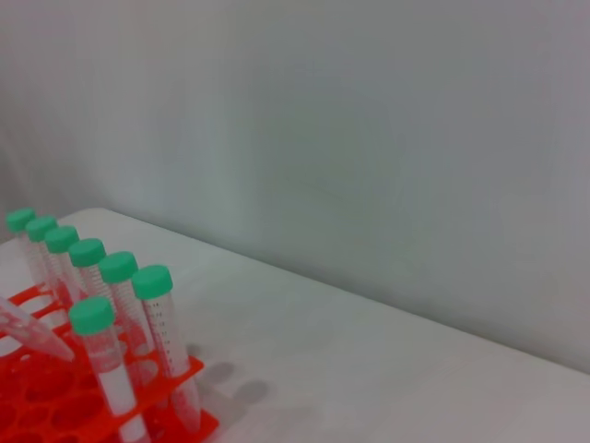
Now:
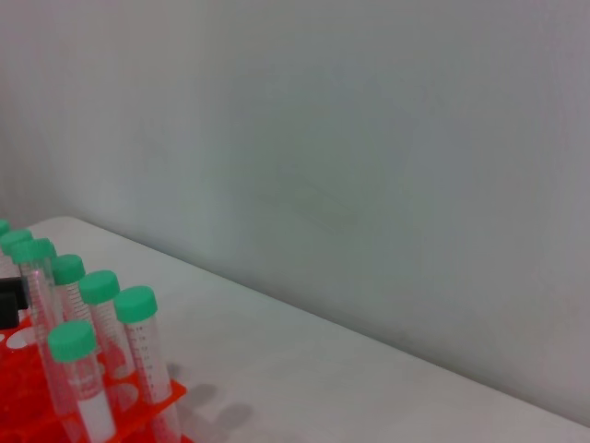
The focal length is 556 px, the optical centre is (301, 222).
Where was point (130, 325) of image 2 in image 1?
[147, 301]
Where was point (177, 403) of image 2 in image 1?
[196, 379]
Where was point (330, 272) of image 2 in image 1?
[345, 253]
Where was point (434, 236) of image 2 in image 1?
[445, 214]
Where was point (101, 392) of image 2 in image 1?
[121, 365]
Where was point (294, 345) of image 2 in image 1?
[310, 325]
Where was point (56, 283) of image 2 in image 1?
[80, 266]
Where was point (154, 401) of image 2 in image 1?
[172, 374]
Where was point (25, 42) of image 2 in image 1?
[47, 38]
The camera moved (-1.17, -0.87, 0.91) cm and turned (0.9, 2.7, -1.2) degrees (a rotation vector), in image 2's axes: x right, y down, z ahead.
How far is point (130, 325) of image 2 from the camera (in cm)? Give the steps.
Same point in image 1: (147, 301)
Lens distortion: small
Without the rotation = (147, 301) rotated by (-0.9, -2.7, 1.2) degrees = (116, 308)
Disparity in y = 308 - 325 = -17 px
Pixels from centre = 308 - 222 = 86 px
Depth = (focal length × move down - pixels from centre × move ahead) / disparity = (556 × (-0.87) - 86 × 0.91) / (-17) = (-483.72 - 78.26) / (-17) = -561.98 / (-17) = 33.1 cm
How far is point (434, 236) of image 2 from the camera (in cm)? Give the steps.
Same point in image 1: (445, 214)
Lens distortion: small
Without the rotation = (445, 214) rotated by (-0.9, -2.7, 1.2) degrees = (417, 225)
Disparity in x = 417 - 434 = -17 px
Pixels from centre = 417 - 301 = 116 px
Depth = (focal length × move right - pixels from centre × move ahead) / disparity = (556 × (-1.17) - 116 × 0.91) / (-17) = (-650.52 - 105.56) / (-17) = -756.08 / (-17) = 44.5 cm
